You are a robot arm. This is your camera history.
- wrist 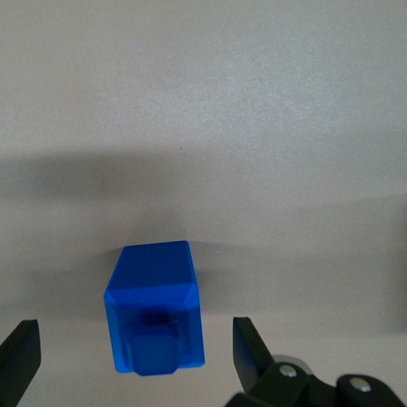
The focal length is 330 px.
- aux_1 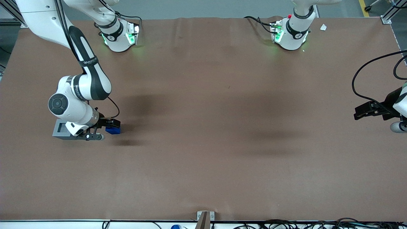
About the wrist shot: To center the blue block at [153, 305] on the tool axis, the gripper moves 0.7 cm to the right and 0.3 cm up.
